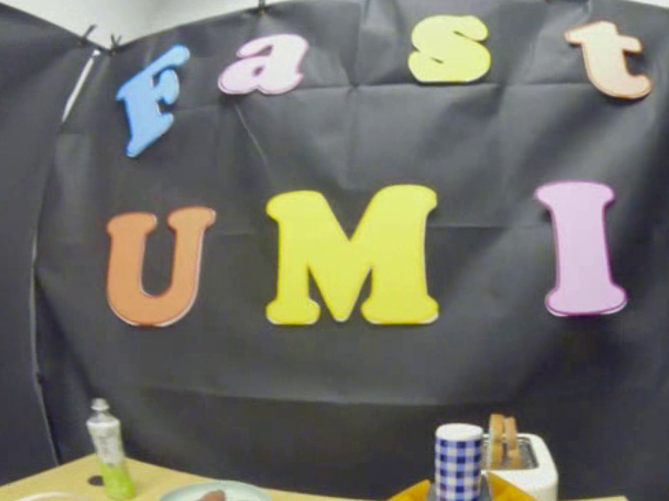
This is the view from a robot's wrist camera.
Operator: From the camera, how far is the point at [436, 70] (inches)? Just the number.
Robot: 34.9
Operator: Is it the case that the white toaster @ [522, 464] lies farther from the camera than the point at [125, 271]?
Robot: no
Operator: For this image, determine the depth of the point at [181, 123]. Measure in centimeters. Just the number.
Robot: 101.8
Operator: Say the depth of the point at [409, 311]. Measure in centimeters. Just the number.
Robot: 78.6
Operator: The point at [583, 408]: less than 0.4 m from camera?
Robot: no
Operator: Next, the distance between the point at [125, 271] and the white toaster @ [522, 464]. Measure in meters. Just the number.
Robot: 0.931
